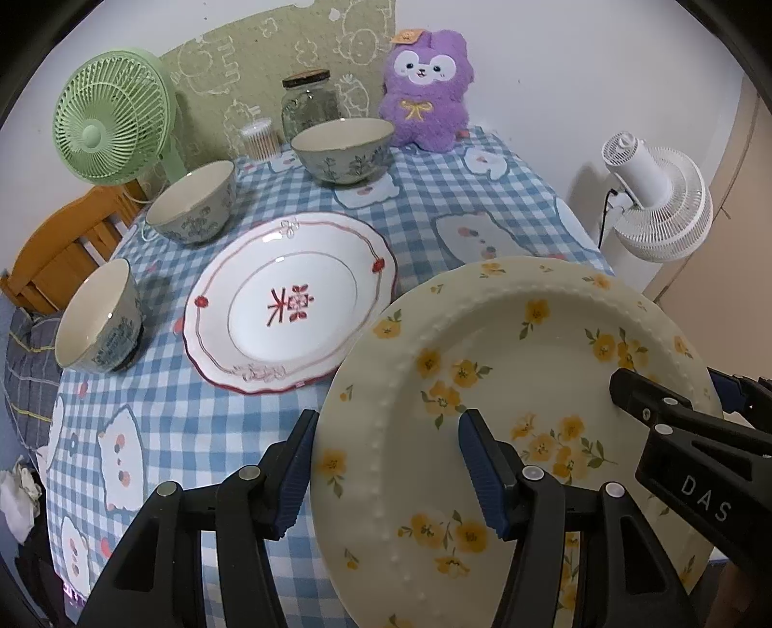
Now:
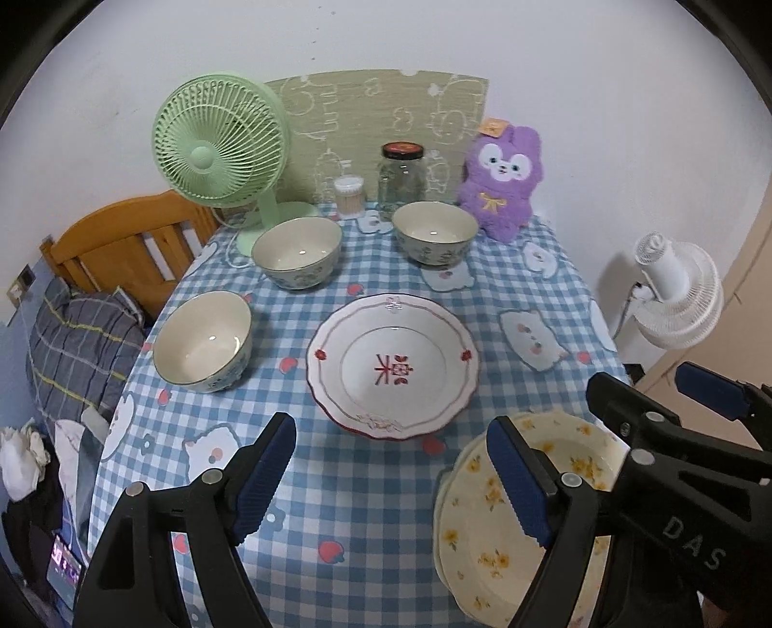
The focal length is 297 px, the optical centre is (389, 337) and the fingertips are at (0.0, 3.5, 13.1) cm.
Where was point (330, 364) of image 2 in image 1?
[213, 311]
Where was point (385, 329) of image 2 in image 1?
[282, 258]
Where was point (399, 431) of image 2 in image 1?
[279, 379]
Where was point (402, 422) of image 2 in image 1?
[288, 367]
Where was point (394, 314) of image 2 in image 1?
[291, 239]
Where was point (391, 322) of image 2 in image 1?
[289, 249]
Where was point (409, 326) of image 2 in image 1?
[310, 249]
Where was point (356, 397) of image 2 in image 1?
[243, 345]
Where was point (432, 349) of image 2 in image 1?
[338, 269]
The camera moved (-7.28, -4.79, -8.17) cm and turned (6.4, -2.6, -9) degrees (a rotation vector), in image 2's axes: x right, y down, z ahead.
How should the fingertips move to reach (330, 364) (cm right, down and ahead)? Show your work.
Same point in image 1: (213, 311)
Lens distortion: too large to triangulate
Estimated depth ≈ 30.9 cm
Right of the camera ≈ -6.3 cm
Down from the camera ≈ 2.8 cm
Offset = (right, down, depth) − fingertips = (-6.3, 2.8, 30.9) − (0.0, 3.5, 13.1) = (-6.3, -0.7, 17.8) cm
Would closing now pinch that exact spot? no
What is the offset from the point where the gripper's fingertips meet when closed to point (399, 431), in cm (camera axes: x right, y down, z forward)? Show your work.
Same point in image 1: (279, 379)
Lens distortion: small
With the camera's turn undone = (279, 379) rotated by (-6.4, 2.6, 9) degrees = (284, 395)
Disparity in x = 284 − 399 = -115 px
Pixels from centre = 284 − 389 = -105 px
Depth = (focal length × move right − pixels from centre × move ahead) ÷ disparity = (297 × (-7.28) − (-105) × (-8.17)) ÷ (-115) = (-2162.16 − 857.85) ÷ (-115) = -3020.01 ÷ (-115) = 26.3 cm
Right of the camera ≈ 0.9 cm
Down from the camera ≈ 8.5 cm
Offset = (right, down, depth) − fingertips = (0.9, 8.5, 26.3) − (0.0, 3.5, 13.1) = (0.9, 5.0, 13.2) cm
Would closing now pinch that exact spot? no
